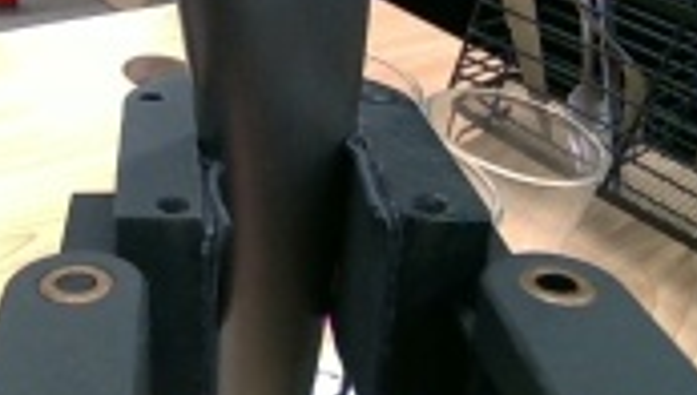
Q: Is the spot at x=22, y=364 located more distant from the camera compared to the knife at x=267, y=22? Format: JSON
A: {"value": false}
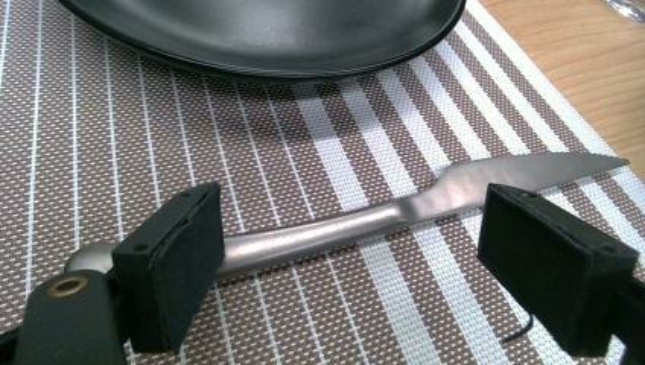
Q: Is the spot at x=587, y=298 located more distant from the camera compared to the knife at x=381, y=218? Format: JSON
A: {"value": false}
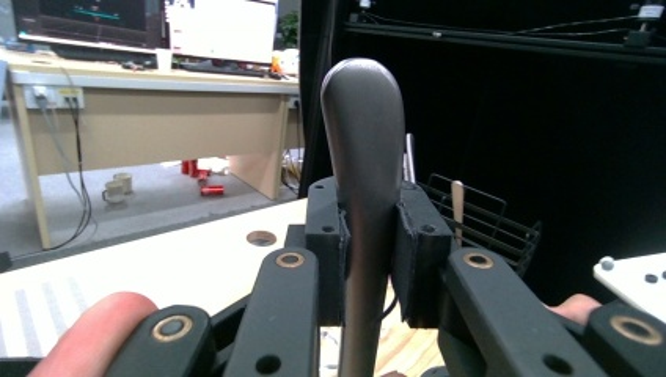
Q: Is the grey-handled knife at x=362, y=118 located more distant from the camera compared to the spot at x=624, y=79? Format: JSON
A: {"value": false}
